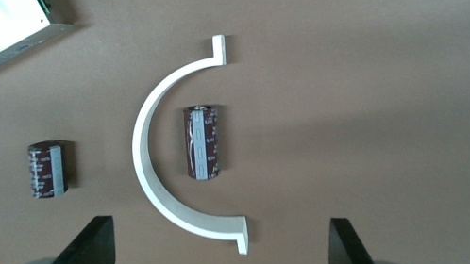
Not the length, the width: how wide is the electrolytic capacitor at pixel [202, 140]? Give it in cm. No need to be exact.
My estimate is 3 centimetres.

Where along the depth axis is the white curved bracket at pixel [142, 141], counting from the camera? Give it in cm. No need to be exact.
32 centimetres from the camera.

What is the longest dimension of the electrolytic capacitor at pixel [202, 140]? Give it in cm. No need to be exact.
It measures roughly 6 centimetres.

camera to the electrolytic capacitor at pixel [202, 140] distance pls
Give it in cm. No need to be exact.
The camera is 31 centimetres from the electrolytic capacitor at pixel [202, 140].

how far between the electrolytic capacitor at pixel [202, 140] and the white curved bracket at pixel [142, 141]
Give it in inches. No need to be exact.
About 2 inches apart.

